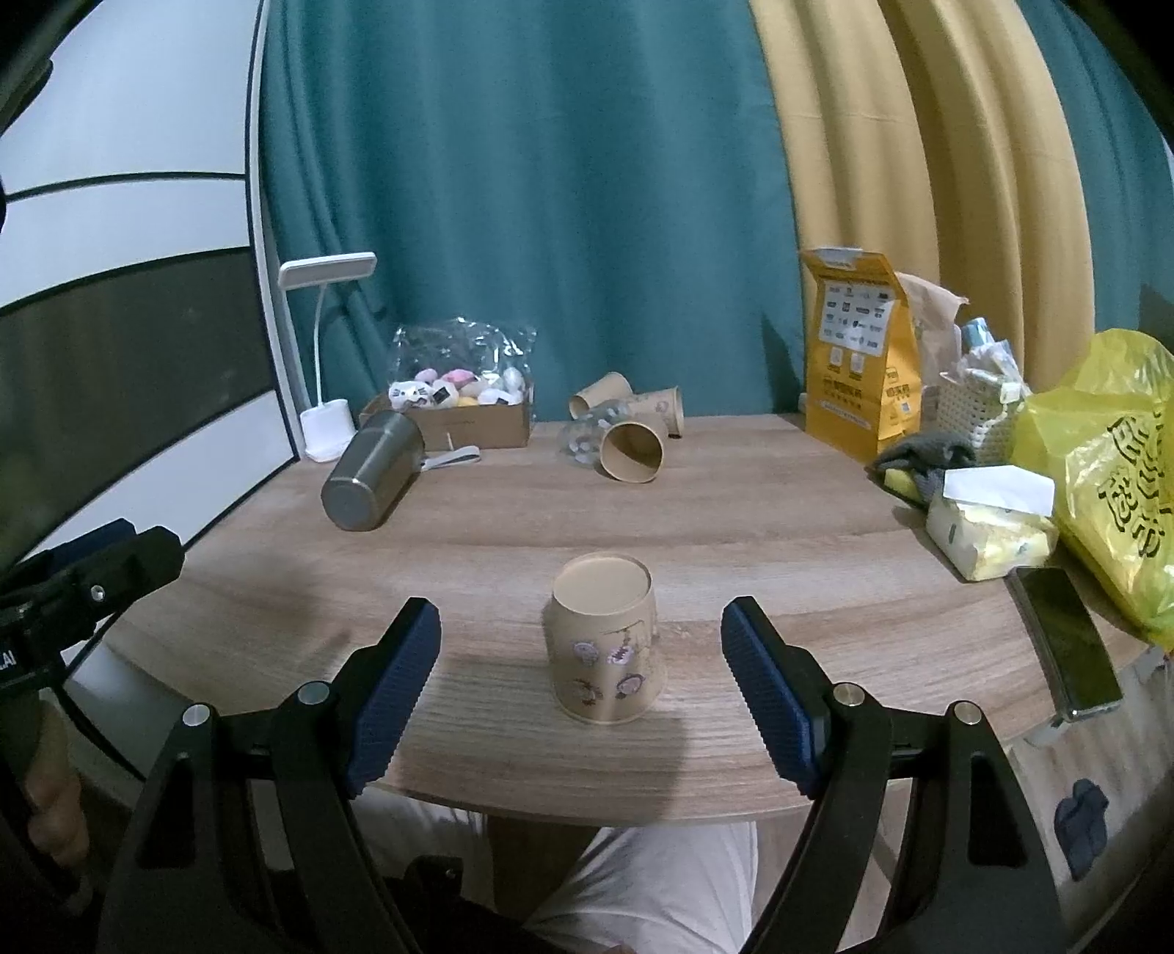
1. Quick check: the brown paper cup seen at (601, 621) wider than 27 mm?
Yes
2. Based on this photo, what's the distance between the yellow pouch seen at (862, 346) and the grey metal cup seen at (381, 459)?
575 mm
3. How far off is the white desk lamp seen at (328, 425) from the brown paper cup seen at (601, 621)?
641 mm
4. which is nearer, the white desk lamp or the brown paper cup seen at (601, 621)
The brown paper cup
